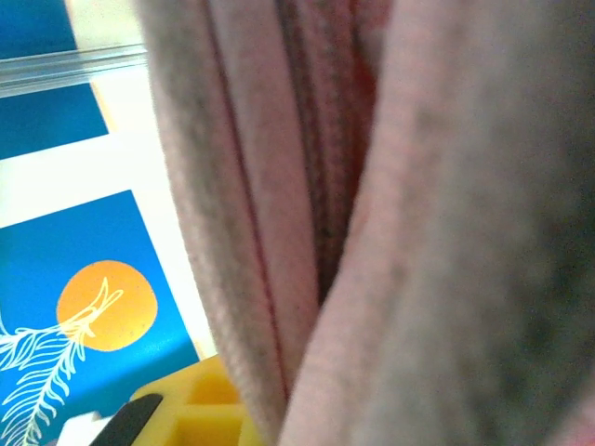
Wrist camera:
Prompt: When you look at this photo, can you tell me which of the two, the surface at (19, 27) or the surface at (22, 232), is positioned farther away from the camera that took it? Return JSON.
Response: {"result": "surface at (22, 232)"}

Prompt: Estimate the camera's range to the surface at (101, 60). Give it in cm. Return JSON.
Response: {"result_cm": 65.5}

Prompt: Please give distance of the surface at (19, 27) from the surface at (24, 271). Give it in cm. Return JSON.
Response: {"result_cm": 37.6}

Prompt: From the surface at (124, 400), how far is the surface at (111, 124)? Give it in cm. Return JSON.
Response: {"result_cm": 50.6}

